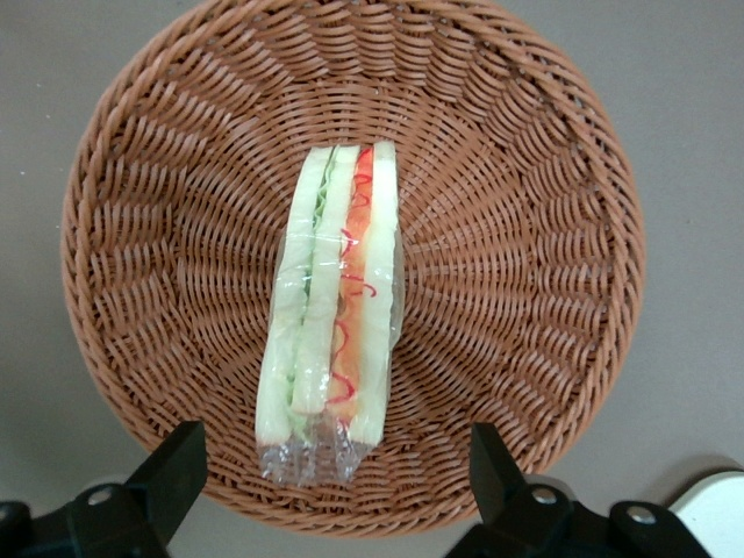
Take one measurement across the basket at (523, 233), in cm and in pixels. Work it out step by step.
Physical size ≈ 29.0 cm
Opposite edges: (63, 268), (644, 268)
Size in the image = 644 - 63 = 581 px
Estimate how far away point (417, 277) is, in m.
0.261
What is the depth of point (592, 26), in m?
0.247
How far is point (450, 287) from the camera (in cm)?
26.1
